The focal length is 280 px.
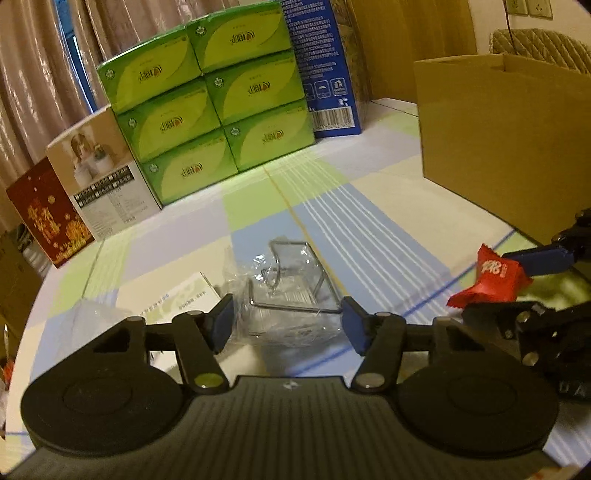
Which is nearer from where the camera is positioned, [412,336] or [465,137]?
[412,336]

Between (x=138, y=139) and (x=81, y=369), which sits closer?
(x=81, y=369)

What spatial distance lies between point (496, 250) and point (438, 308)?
7.1cm

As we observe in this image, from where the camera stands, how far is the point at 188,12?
2.724 feet

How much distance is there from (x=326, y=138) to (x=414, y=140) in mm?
139

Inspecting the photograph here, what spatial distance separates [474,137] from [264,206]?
218 millimetres

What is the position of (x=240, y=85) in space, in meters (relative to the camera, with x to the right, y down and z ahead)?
(-0.066, -0.191, 0.312)

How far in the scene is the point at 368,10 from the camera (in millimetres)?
427

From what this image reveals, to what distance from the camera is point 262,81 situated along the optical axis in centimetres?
31.9

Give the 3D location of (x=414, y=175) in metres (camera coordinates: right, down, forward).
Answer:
(0.129, -0.062, 0.265)

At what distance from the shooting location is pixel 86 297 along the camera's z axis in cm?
24.6

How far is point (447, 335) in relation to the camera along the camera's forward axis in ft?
0.259

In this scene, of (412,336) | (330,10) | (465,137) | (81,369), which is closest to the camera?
(81,369)

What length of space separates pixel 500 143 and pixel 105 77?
407mm

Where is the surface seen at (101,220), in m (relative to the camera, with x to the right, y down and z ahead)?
(-0.270, -0.020, 0.324)

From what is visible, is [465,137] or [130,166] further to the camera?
[130,166]

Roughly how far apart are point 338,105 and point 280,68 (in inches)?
4.16

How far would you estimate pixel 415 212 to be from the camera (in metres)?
0.222

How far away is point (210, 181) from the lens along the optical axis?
0.369m

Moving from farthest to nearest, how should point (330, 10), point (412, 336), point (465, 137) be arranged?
point (330, 10) > point (465, 137) > point (412, 336)

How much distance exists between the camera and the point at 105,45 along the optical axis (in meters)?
0.724

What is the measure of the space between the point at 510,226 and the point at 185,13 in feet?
4.305

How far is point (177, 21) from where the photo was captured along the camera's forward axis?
0.838 m
